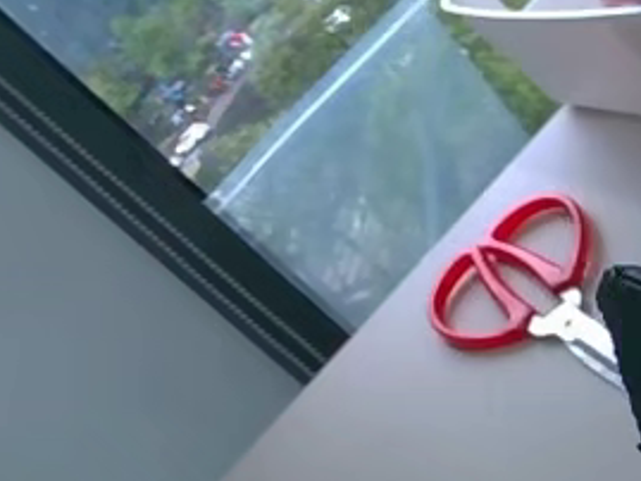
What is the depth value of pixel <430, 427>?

approx. 44 centimeters

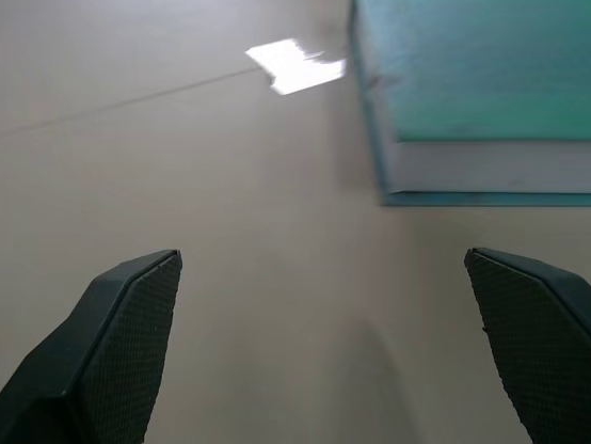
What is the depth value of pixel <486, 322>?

approx. 9 centimeters

